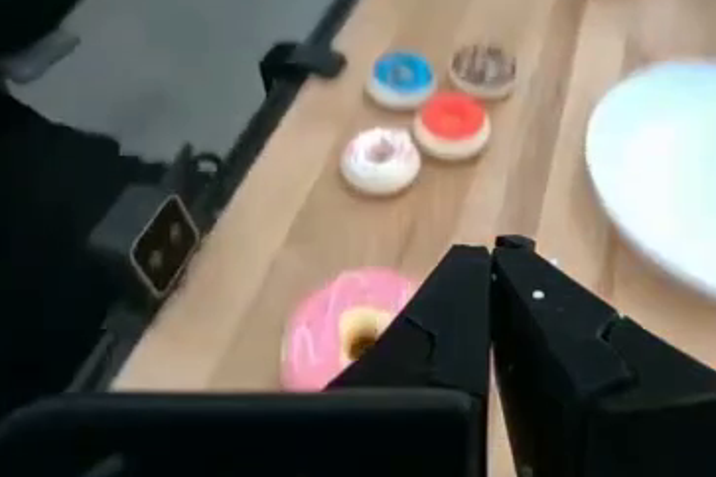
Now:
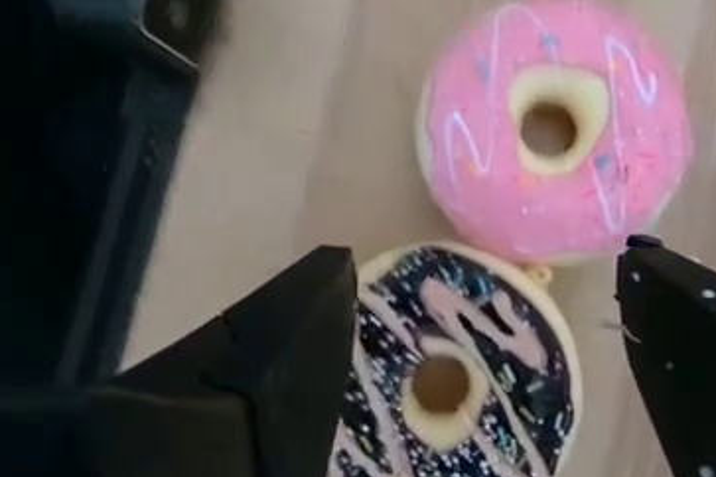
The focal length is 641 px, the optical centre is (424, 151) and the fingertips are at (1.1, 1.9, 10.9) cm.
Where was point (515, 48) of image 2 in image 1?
[347, 295]
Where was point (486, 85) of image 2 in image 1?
[325, 314]
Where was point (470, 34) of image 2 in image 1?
[323, 286]
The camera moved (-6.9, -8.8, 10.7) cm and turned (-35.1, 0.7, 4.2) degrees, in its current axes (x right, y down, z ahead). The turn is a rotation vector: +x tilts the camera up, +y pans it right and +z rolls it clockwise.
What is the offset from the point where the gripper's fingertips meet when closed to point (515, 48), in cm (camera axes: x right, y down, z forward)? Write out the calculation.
Match in image 1: (347, 295)
Lens distortion: small
With the camera's turn undone = (347, 295) rotated by (35.1, -0.7, -4.2) degrees = (330, -107)
Parallax in x = 330 - 515 = -185 px
Pixels from centre = 330 - 424 = -94 px
Depth = (focal length * move right - pixels from centre * move ahead) / parallax = (641 * (-6.9) - (-94) * 10.7) / (-185) = (-4422.9 - (-1005.8)) / (-185) = -3417.1 / (-185) = 18.5 cm
Right of the camera = (x - centre x) * depth / focal length = (515 - 424) * 18.5 / 641 = 2.6 cm
Down from the camera = (y - centre y) * depth / focal length = (48 - 151) * 18.5 / 641 = -3.0 cm
Offset = (right, down, depth) - fingertips = (2.6, -3.0, 18.5) - (1.1, 1.9, 10.9) = (1.5, -4.9, 7.6) cm
Would the fingertips close on that exact spot? no
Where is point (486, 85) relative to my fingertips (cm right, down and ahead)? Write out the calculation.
Match in image 1: (325, 314)
Lens distortion: small
With the camera's turn undone = (325, 314) rotated by (35.1, -0.7, -4.2) degrees = (311, -85)
Parallax in x = 311 - 486 = -175 px
Pixels from centre = 311 - 424 = -113 px
Depth = (focal length * move right - pixels from centre * move ahead) / parallax = (641 * (-6.9) - (-113) * 10.7) / (-175) = (-4422.9 - (-1209.1)) / (-175) = -3213.8 / (-175) = 18.4 cm
Right of the camera = (x - centre x) * depth / focal length = (486 - 424) * 18.4 / 641 = 1.8 cm
Down from the camera = (y - centre y) * depth / focal length = (85 - 151) * 18.4 / 641 = -1.9 cm
Offset = (right, down, depth) - fingertips = (1.8, -1.9, 18.4) - (1.1, 1.9, 10.9) = (0.7, -3.8, 7.5) cm
Would the fingertips close on that exact spot? no
